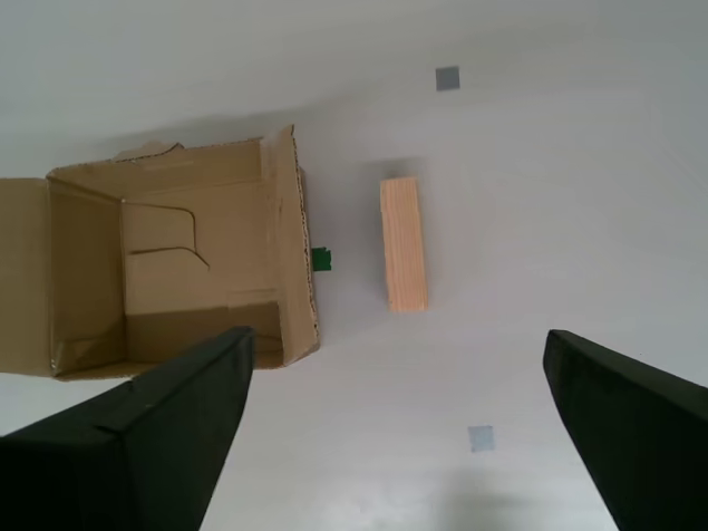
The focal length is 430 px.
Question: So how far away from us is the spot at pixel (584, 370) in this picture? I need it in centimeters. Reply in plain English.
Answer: From where the picture was taken, the spot at pixel (584, 370) is about 8.8 cm away.

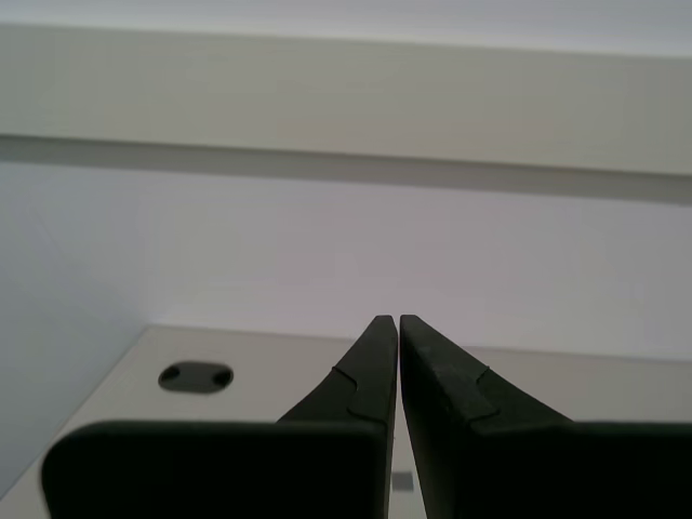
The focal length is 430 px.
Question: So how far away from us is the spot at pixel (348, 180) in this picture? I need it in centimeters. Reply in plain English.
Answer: From where the picture was taken, the spot at pixel (348, 180) is about 52.6 cm away.

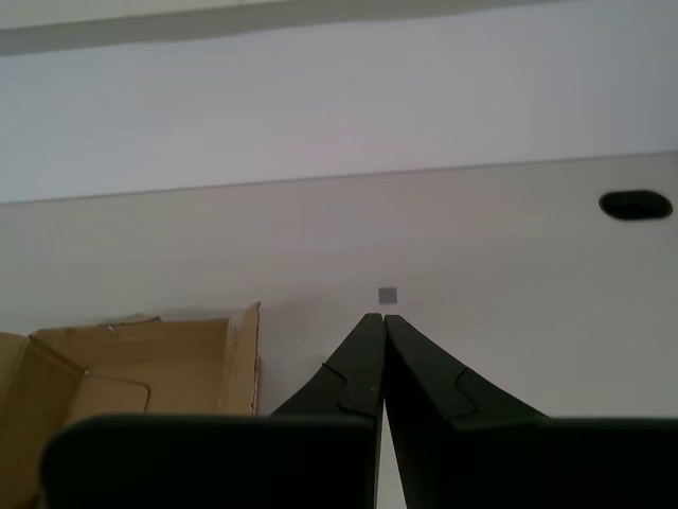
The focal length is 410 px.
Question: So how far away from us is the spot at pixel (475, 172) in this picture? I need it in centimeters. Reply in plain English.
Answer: From where the picture was taken, the spot at pixel (475, 172) is about 66.3 cm away.

